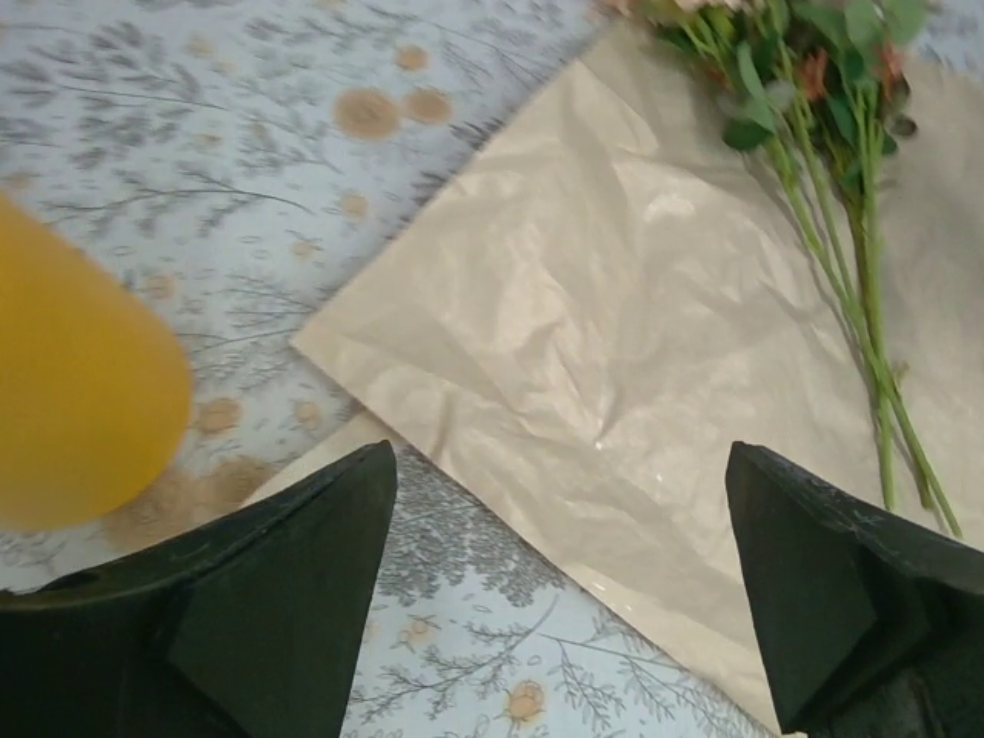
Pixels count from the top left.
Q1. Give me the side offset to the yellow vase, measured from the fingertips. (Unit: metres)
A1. Left: 0.178 m

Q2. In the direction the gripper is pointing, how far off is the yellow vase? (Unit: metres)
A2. Approx. 0.066 m

